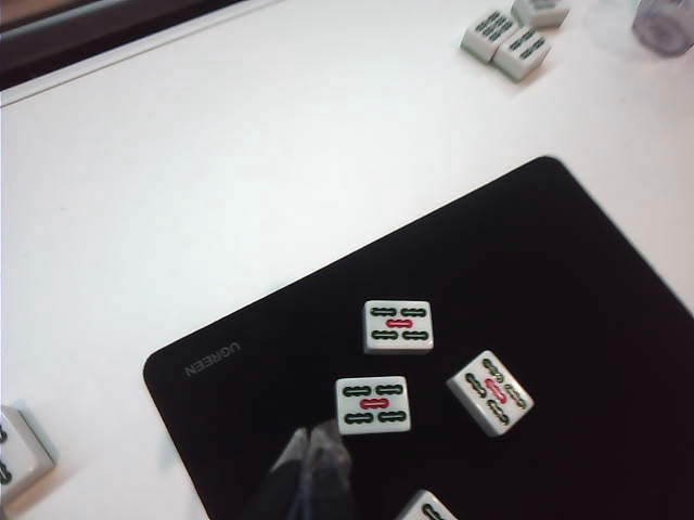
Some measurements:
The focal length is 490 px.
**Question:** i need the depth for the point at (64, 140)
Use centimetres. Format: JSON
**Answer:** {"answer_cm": 38.2}

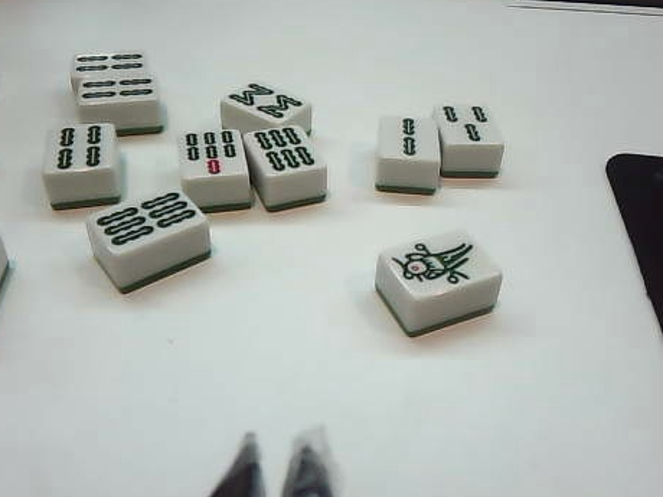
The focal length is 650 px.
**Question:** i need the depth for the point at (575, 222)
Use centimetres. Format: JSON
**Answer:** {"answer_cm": 33.4}

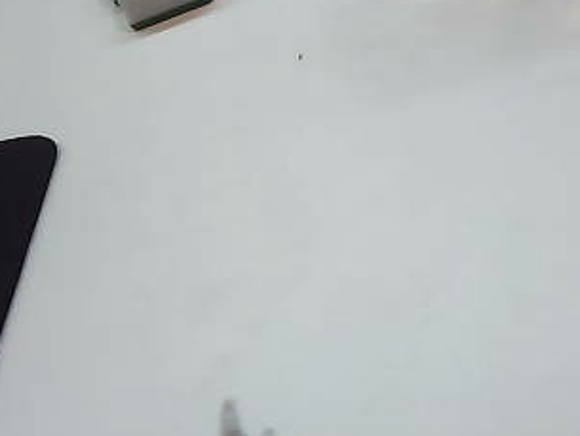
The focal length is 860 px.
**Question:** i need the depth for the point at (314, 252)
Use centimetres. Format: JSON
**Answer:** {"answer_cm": 28.3}

